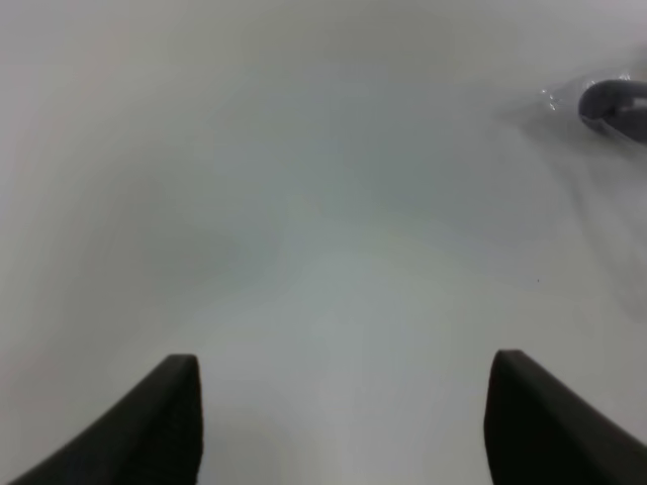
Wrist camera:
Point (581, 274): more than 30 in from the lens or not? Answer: no
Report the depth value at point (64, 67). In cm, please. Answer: 46.1
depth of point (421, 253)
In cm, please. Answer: 41.1
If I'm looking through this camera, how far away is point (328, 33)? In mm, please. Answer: 493
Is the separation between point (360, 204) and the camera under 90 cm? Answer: yes
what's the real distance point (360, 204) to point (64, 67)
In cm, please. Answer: 24.4
